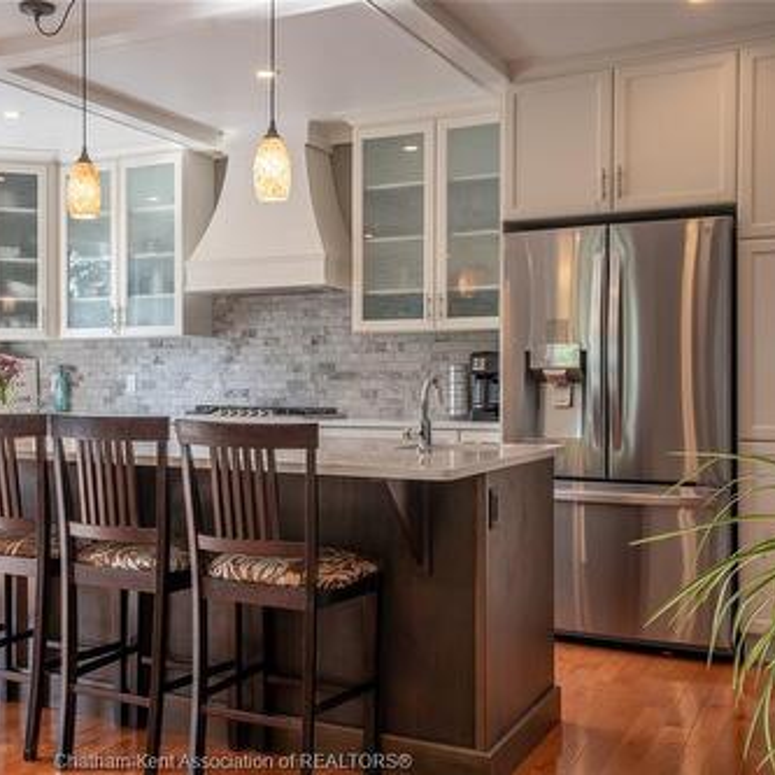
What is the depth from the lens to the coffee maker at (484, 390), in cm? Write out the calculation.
Opposite edges: (484, 350), (485, 420)
Actual span across the view ≈ 35.3 cm
Apparent span = √((485 − 484)² + (420 − 350)²) = 70 px
Focal length ≈ 1030 px
Depth = focal length × actual span ÷ apparent span = 1030 × 35.3 ÷ 70 = 519.4 cm
